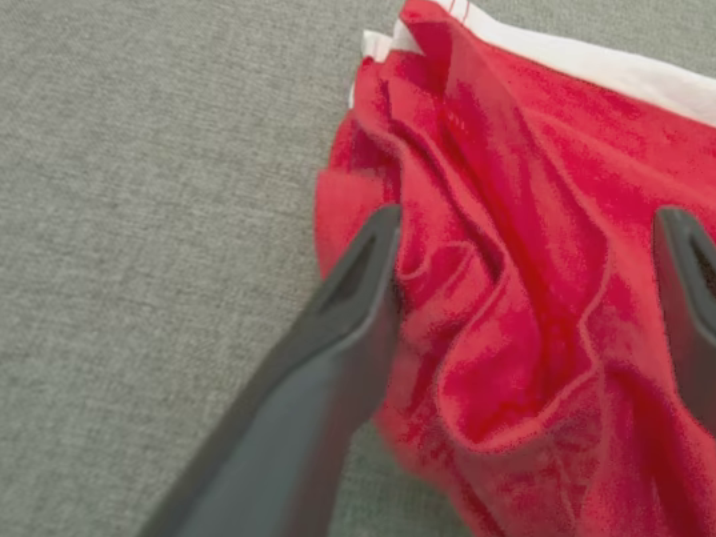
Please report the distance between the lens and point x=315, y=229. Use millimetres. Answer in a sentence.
The photo places point x=315, y=229 at a depth of 158 millimetres.
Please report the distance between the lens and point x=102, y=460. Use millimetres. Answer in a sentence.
The photo places point x=102, y=460 at a depth of 133 millimetres.
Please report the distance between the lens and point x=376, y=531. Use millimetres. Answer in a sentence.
The photo places point x=376, y=531 at a depth of 130 millimetres.
